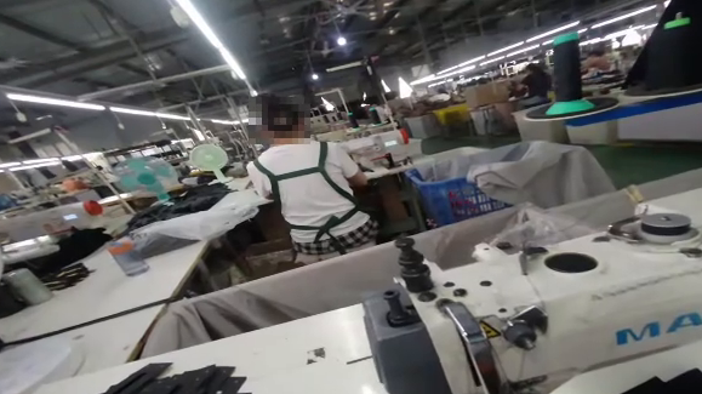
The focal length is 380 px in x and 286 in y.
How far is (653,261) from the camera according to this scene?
0.703 ft

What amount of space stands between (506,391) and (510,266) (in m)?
0.102

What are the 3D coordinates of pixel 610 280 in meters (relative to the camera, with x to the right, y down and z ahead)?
(0.153, 0.065, 0.209)

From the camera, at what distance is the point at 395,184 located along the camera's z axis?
234.8 centimetres

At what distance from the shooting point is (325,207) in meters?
1.524

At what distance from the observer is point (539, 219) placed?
96.9 centimetres

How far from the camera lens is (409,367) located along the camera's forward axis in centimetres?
20.7

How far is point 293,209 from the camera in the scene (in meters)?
1.546

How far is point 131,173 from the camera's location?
2555mm

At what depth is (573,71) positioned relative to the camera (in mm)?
511

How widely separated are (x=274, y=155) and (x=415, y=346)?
1436 mm

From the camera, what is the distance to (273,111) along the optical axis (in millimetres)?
1543

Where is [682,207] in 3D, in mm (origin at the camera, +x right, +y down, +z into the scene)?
(270, 11, 292)

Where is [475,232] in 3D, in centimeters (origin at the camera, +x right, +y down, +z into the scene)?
(33.9, 12.8, 100.5)

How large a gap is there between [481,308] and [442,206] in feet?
4.430

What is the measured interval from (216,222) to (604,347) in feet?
4.942
